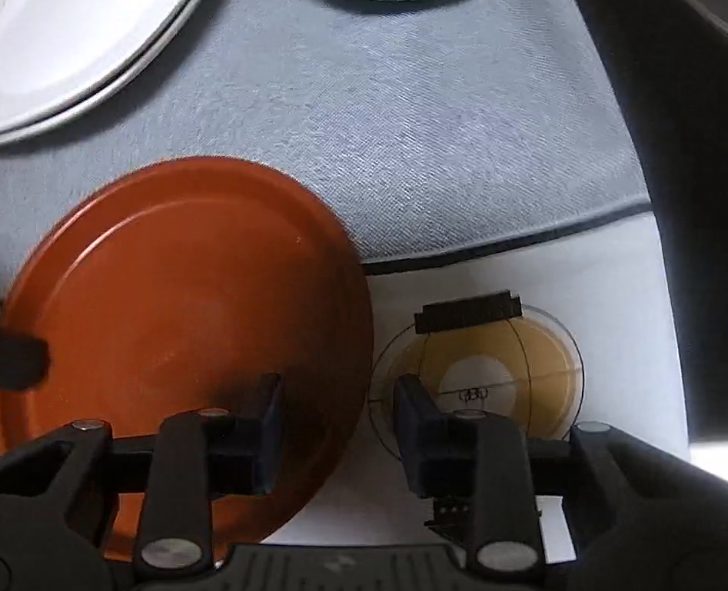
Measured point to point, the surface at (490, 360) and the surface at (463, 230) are 4 cm apart.
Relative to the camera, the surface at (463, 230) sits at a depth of 19 cm.
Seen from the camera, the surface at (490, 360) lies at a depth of 17 cm.
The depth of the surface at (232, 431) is 10 cm.
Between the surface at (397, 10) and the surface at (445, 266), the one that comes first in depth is the surface at (445, 266).
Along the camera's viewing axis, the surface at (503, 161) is 19 cm out.
